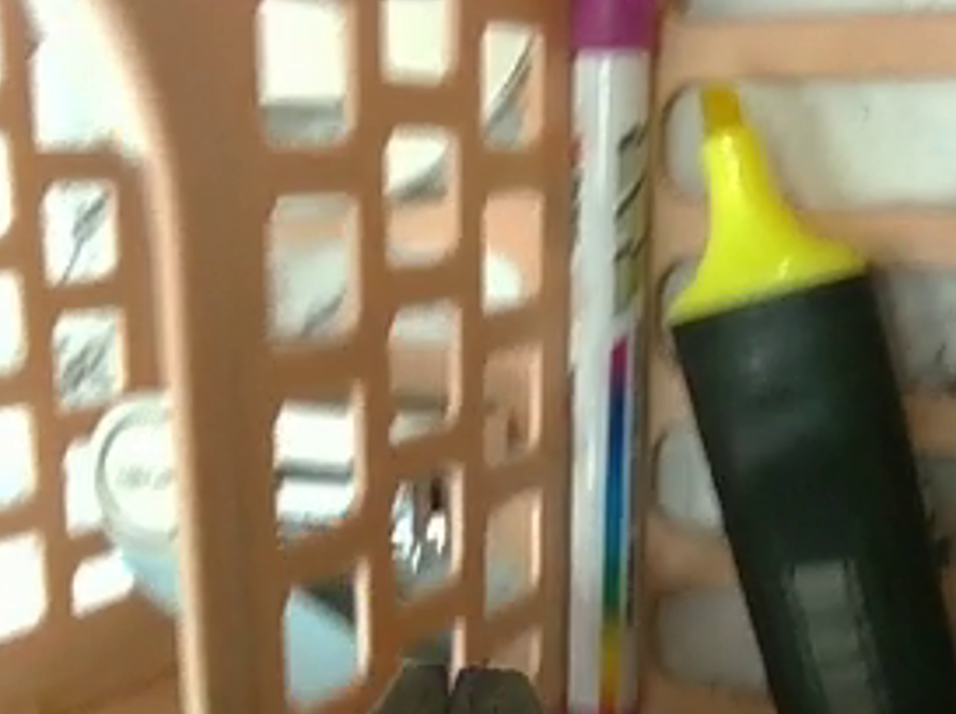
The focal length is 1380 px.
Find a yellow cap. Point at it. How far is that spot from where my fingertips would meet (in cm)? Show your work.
Where the fingertips would meet: at (458, 694), depth ≈ 14.9 cm
Yellow cap: at (761, 257), depth ≈ 17.3 cm
Forward = object depth − fingertip depth = 17.3 − 14.9 = 2.4 cm
Right of the fingertips ≈ 3.7 cm
Down from the fingertips ≈ -5.2 cm
Straight-line distance = √(forward² + right² + down²) = √(2.4² + 3.7² + (-5.2)²) = 6.8 cm
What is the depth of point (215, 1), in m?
0.127
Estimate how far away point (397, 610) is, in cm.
16.7
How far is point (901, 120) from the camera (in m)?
0.176
